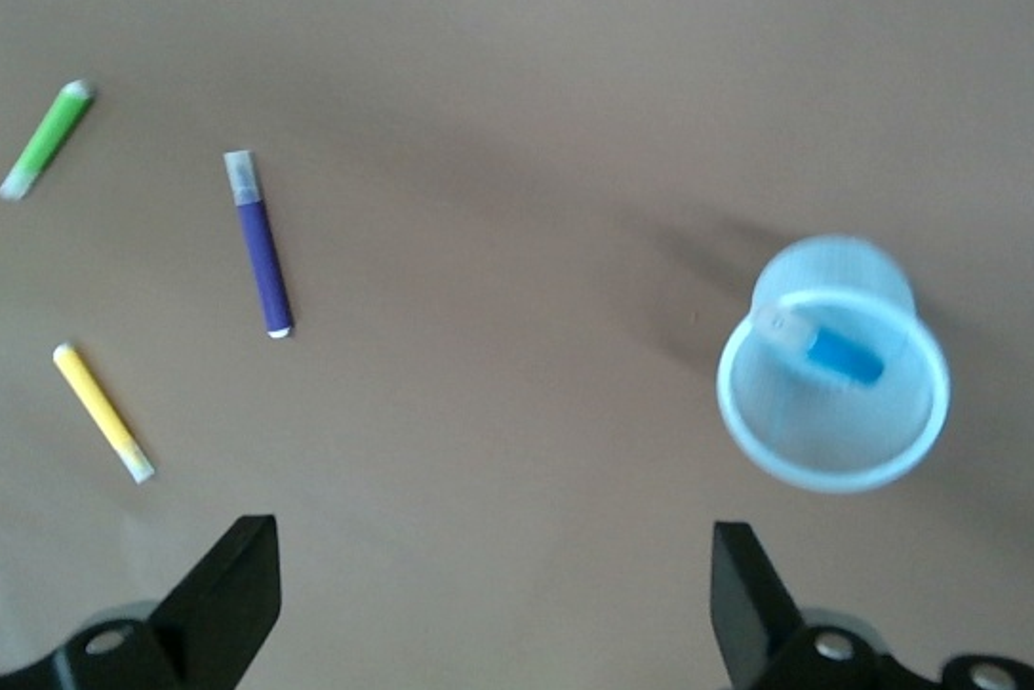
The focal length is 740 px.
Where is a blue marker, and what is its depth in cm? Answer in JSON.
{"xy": [829, 357], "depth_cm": 32.0}
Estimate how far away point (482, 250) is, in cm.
45.3
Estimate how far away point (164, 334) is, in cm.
57.6
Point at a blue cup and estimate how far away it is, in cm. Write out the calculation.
Pixel: (747, 420)
Opposite edges: (725, 419), (922, 324)
Size in the image = √((922 - 725)² + (419 - 324)²) = 219 px
True size ≈ 8.8 cm
Distance from the camera = focal length · true size / size in the image = 740 · 8.8 / 219 = 29.7 cm
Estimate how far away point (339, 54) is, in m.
0.450
